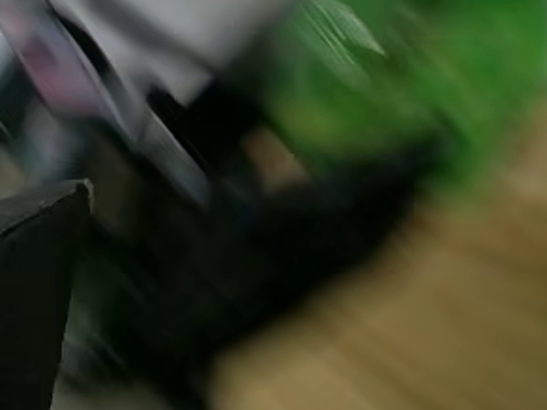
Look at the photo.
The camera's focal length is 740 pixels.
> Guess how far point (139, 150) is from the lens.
15.6 centimetres.
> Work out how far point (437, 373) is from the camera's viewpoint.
36.9 centimetres.
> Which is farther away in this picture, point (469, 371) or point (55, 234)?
Point (469, 371).
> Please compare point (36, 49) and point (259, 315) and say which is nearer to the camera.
Point (259, 315).
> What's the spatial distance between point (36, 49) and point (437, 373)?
27.4 centimetres.
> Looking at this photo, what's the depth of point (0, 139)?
15.0 centimetres.
